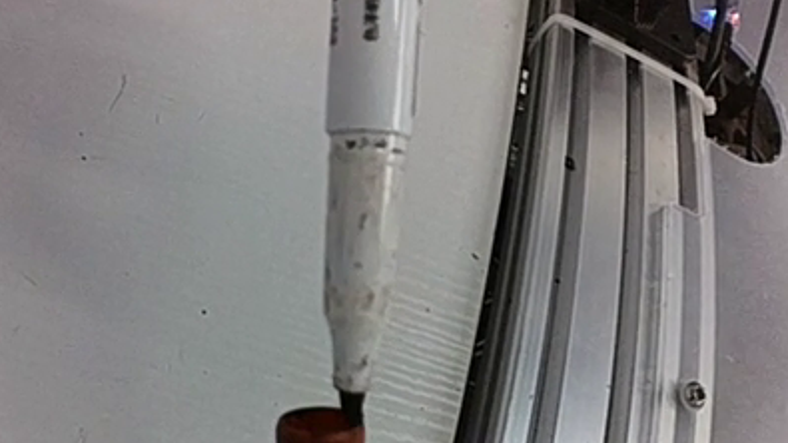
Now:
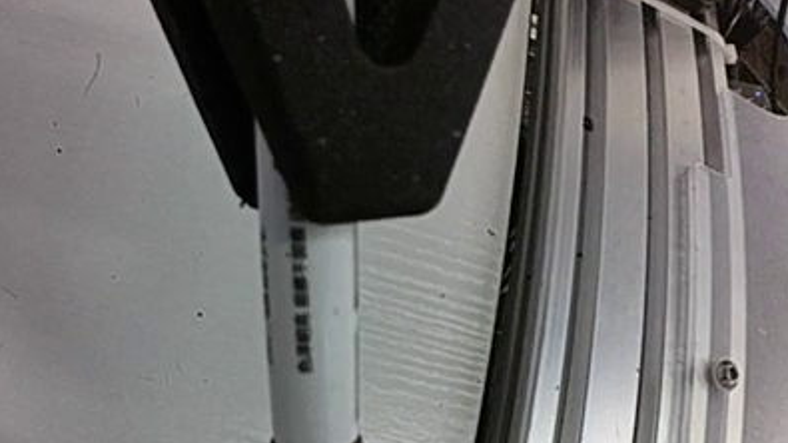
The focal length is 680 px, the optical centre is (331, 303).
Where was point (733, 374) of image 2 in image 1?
[700, 395]
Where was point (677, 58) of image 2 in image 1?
[657, 107]
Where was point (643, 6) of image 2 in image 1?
[627, 59]
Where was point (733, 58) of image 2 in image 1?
[711, 110]
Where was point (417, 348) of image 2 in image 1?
[402, 355]
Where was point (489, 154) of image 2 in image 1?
[477, 186]
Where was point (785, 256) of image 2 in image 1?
[754, 292]
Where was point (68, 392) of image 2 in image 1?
[78, 373]
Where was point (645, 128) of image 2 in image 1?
[623, 169]
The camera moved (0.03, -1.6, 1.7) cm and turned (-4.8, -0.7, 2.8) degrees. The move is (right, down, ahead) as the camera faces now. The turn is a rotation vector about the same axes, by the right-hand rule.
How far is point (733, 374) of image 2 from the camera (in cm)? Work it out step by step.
In image 1: (700, 395)
Lens distortion: too large to triangulate
Depth by eye ≈ 21.1 cm
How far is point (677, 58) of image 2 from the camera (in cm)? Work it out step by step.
In image 1: (657, 107)
Lens distortion: too large to triangulate
Depth by eye ≈ 26.2 cm
